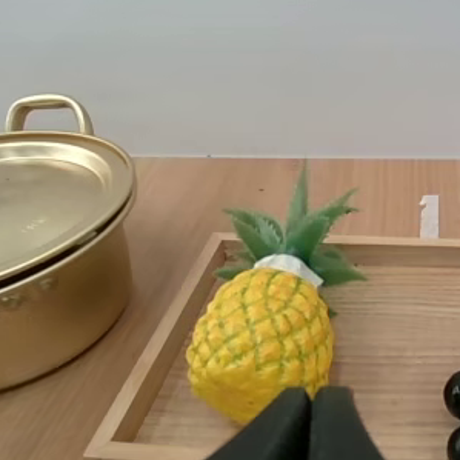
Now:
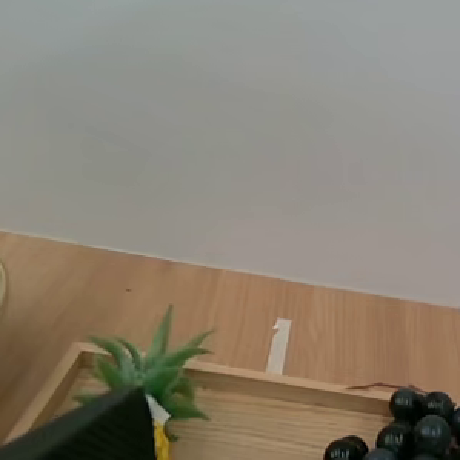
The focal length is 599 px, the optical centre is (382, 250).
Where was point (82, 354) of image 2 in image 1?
[222, 243]
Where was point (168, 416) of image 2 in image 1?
[320, 280]
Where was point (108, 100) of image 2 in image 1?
out of view
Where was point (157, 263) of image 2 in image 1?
[285, 162]
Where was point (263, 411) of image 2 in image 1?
[425, 280]
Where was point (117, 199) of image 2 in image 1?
[233, 98]
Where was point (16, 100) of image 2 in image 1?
[116, 7]
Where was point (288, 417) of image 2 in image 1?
[454, 283]
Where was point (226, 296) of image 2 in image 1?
[363, 181]
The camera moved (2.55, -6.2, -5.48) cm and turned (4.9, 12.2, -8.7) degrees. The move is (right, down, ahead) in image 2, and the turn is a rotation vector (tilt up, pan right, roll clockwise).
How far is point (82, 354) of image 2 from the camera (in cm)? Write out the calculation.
Match in image 1: (222, 243)
Lens distortion: small
With the camera's turn undone = (222, 243) rotated by (-4.9, -12.2, 8.7) degrees = (74, 259)
Disparity in y = 259 - 354 = -95 px
Pixels from centre = 259 - 250 = 9 px
Depth = (focal length * move down - pixels from centre * move ahead) / disparity = (599 * (-6.2) - 9 * (-5.48)) / (-95) = (-3713.8 - (-49.32)) / (-95) = -3664.48 / (-95) = 38.6 cm
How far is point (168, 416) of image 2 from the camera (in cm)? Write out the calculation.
Match in image 1: (320, 280)
Lens distortion: small
With the camera's turn undone = (320, 280) rotated by (-4.9, -12.2, 8.7) degrees = (177, 314)
Disparity in y = 314 - 416 = -102 px
Pixels from centre = 314 - 250 = 64 px
Depth = (focal length * move down - pixels from centre * move ahead) / disparity = (599 * (-6.2) - 64 * (-5.48)) / (-102) = (-3713.8 - (-350.72)) / (-102) = -3363.08 / (-102) = 33.0 cm
